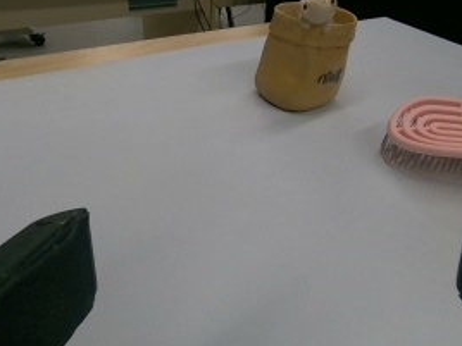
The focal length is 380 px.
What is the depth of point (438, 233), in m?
0.24
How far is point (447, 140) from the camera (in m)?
0.28
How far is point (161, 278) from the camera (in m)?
0.19
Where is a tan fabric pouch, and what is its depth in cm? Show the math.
Position in the image: (300, 71)
Edge pixels: (263, 45), (343, 67)
Size in pixels = √((343 - 263)² + (67 - 45)²) = 83 px
True size ≈ 7.4 cm
Distance from the camera = focal length · true size / size in pixels = 380 · 7.4 / 83 = 33.9 cm
